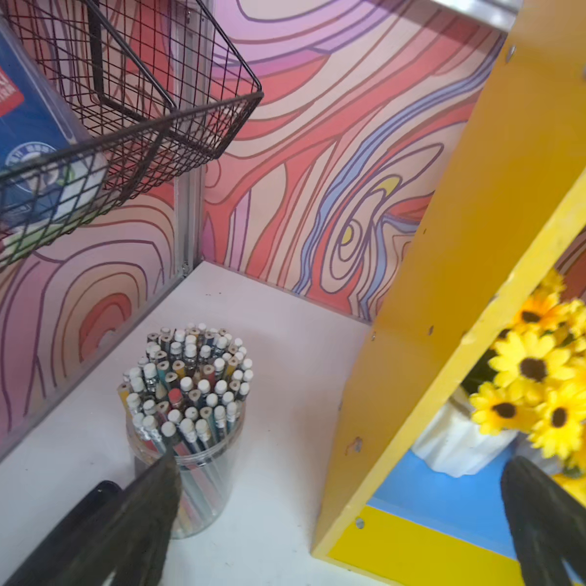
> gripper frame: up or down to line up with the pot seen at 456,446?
down
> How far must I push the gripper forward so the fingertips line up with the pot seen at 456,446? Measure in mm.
around 110 mm
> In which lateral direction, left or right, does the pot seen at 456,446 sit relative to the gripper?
right
